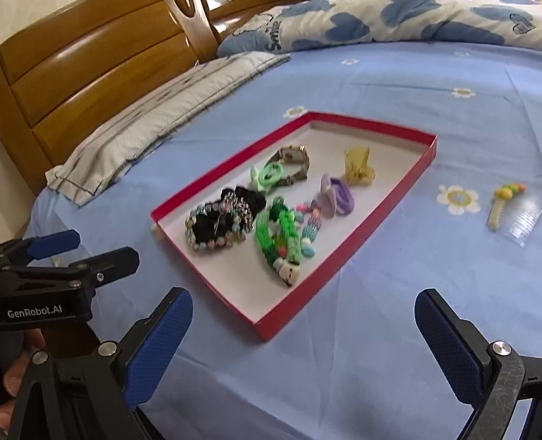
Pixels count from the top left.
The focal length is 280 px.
I'm wondering how far point (469, 361) is from point (449, 192).
(A) 11.9 cm
(B) 22.8 cm
(C) 6.1 cm
B

I'm wondering how far point (402, 300) is from point (150, 194).
(A) 38.3 cm
(B) 83.0 cm
A

I'm wondering how far point (167, 20) is from point (430, 229).
(A) 40.6 cm
(B) 117.8 cm
(C) 57.9 cm
(D) 82.6 cm
B

Estimate the camera's range to point (469, 361).
(A) 4.0 cm
(B) 6.0 cm
B

Please report the distance between the lens and point (402, 300).
(A) 17.9 cm
(B) 31.3 cm
A

Give the depth of point (496, 126) relative to the camera.
(A) 10.3 cm
(B) 28.6 cm
(C) 17.1 cm
B

